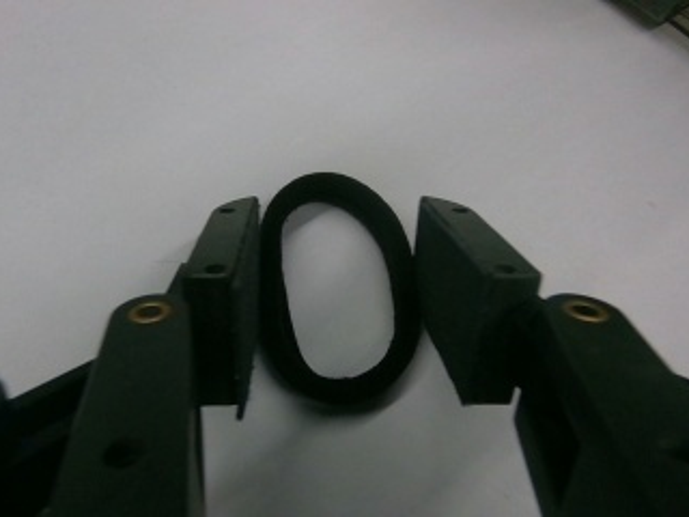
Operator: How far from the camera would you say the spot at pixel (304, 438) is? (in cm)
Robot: 9.3cm.
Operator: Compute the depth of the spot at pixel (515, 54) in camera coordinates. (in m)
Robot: 0.142m.
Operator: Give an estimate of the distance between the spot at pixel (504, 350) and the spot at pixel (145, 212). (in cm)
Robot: 8.6cm.
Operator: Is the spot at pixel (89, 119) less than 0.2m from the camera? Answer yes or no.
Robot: Yes.
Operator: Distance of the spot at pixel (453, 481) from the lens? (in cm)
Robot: 9.2cm.
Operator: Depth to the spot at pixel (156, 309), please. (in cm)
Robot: 6.4cm.
